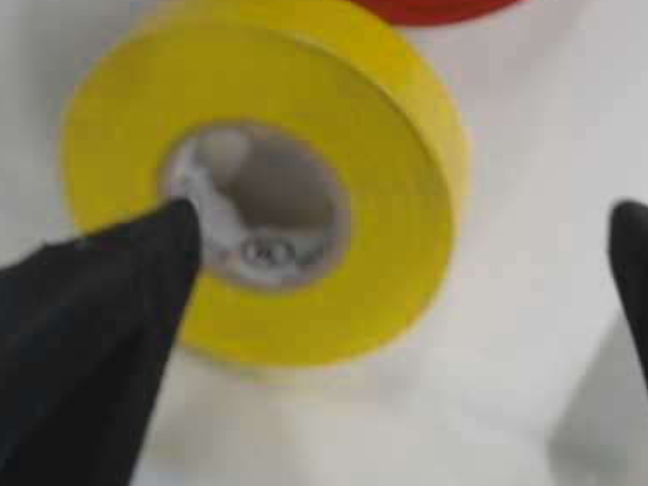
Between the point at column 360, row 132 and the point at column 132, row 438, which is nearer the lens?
the point at column 132, row 438
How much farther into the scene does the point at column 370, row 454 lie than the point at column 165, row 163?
about 1.2 inches
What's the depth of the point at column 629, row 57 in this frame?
about 8.3 inches
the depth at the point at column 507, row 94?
about 8.5 inches
